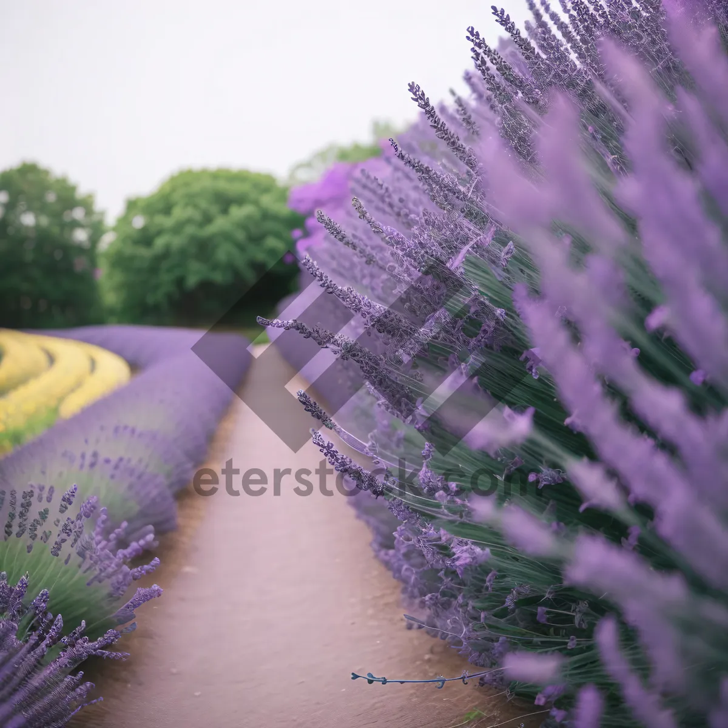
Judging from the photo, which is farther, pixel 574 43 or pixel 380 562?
pixel 380 562

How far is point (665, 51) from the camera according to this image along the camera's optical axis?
6.79 feet

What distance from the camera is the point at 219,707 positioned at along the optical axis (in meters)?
2.55

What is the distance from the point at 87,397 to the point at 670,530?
7.85 m

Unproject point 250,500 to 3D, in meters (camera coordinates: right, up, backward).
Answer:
(-1.01, -1.21, -5.30)

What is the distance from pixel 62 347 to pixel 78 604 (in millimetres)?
13504

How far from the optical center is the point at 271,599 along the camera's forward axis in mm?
3520

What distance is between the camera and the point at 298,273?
27.9m

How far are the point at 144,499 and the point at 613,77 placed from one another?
3569mm

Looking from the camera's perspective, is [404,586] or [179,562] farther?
[179,562]

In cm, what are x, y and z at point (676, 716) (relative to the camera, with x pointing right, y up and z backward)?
(66, -75, -127)

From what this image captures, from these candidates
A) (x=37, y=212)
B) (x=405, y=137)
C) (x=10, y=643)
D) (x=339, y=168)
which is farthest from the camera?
(x=37, y=212)

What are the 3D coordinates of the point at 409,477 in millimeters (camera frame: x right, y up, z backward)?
(185, -459, -2412)

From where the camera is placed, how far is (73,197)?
31578 mm

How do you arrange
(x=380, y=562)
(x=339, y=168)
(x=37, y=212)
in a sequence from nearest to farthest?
(x=380, y=562) < (x=339, y=168) < (x=37, y=212)

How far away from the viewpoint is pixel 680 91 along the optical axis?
3.62 feet

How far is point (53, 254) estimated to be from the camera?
3027cm

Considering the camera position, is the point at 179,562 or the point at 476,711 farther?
the point at 179,562

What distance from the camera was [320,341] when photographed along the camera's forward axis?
5.89 ft

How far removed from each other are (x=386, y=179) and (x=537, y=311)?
4045 millimetres

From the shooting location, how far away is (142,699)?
8.73ft

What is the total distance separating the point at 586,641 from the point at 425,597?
0.69m

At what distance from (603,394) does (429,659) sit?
172 cm
